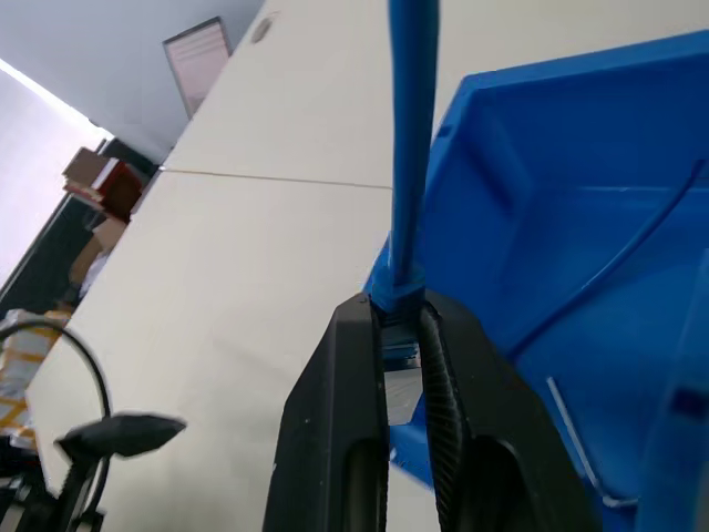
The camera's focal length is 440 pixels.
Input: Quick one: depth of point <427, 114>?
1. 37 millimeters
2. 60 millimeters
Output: 2. 60 millimeters
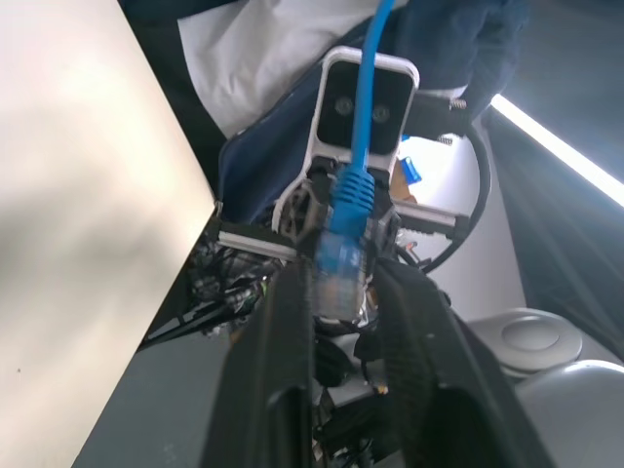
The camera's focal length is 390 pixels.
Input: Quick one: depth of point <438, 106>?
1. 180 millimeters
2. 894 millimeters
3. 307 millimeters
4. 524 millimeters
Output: 1. 180 millimeters
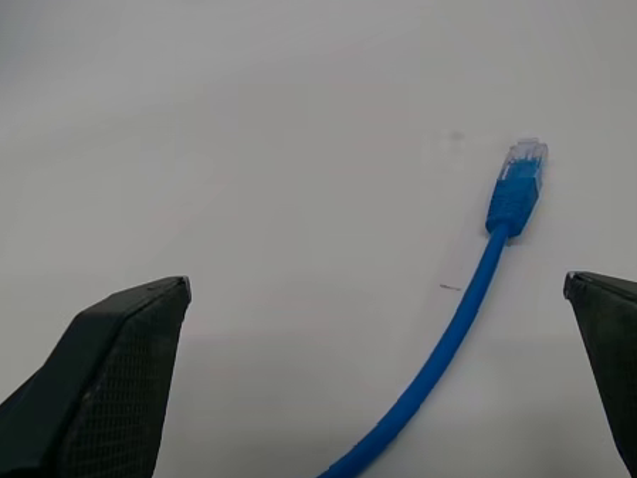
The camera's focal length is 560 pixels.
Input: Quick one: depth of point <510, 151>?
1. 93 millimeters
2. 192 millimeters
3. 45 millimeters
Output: 2. 192 millimeters
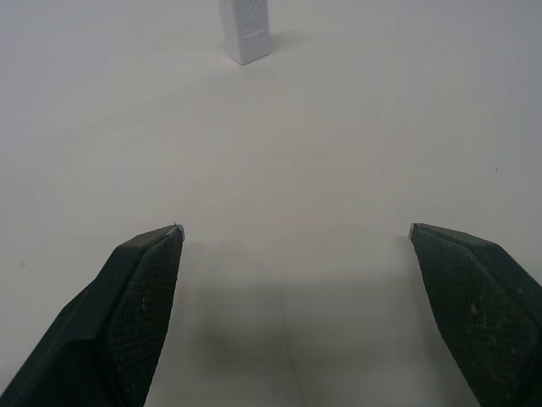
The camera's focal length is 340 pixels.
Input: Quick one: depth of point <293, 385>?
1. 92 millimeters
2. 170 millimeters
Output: 1. 92 millimeters
